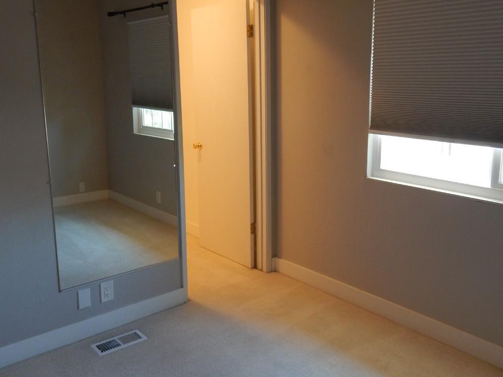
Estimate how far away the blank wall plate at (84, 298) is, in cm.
272.8
